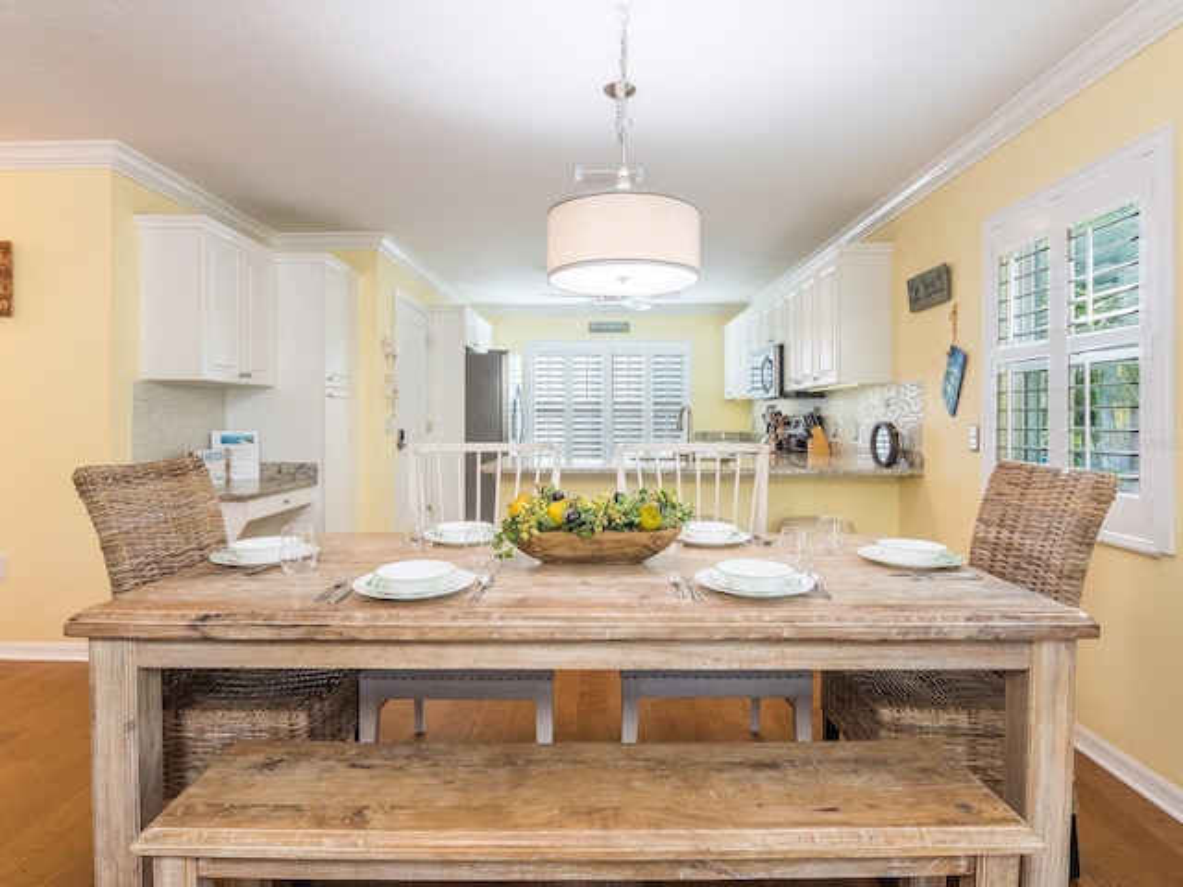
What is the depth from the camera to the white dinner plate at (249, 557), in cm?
176.6
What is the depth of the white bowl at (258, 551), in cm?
178.5
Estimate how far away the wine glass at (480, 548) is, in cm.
182.6
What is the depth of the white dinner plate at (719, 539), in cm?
209.8
